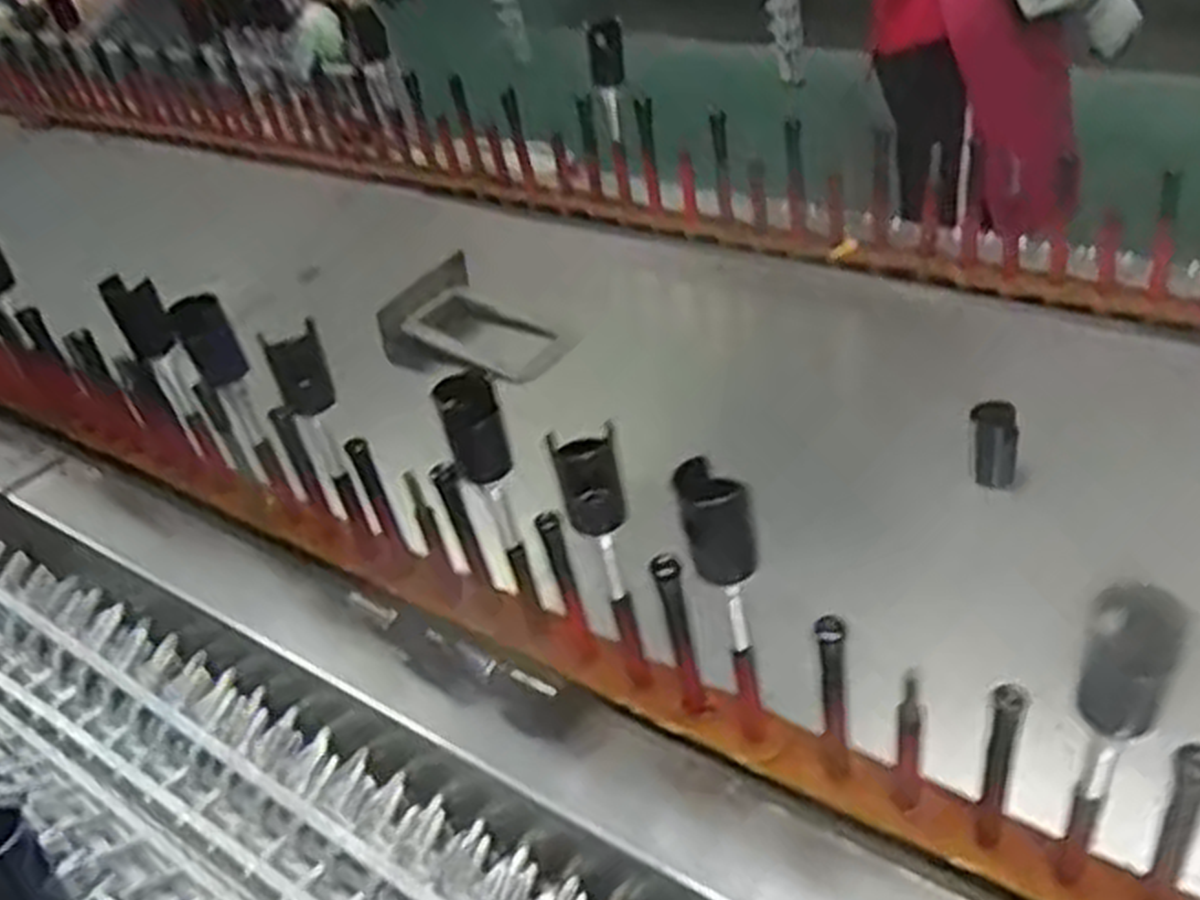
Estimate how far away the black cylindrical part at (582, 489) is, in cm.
68.1
